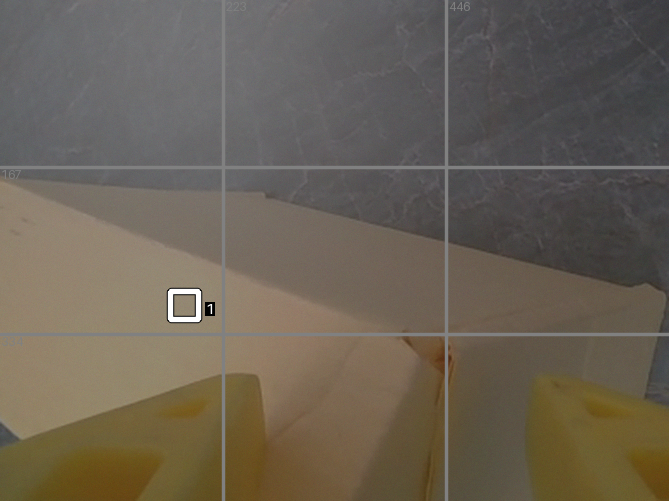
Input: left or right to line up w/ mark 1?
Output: Looks like left.
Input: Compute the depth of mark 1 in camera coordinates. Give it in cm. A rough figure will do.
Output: Roughly 12 cm from the viewpoint.
